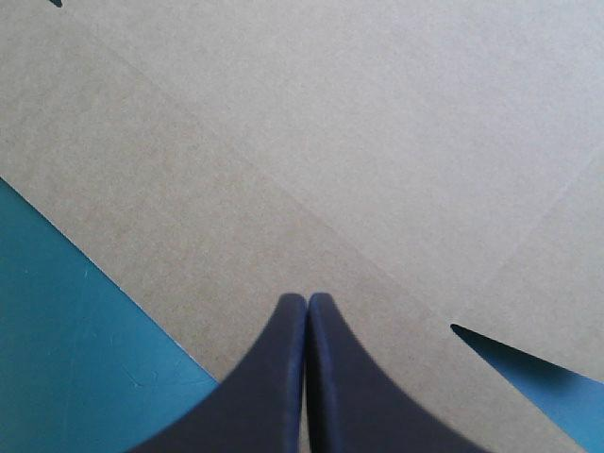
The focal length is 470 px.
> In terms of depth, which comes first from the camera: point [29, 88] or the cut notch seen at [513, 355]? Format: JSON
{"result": "cut notch seen at [513, 355]"}
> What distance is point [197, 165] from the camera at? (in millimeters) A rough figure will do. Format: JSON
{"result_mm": 260}
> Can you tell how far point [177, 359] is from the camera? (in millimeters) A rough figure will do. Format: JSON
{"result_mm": 246}
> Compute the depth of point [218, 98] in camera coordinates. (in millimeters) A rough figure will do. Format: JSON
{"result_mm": 262}
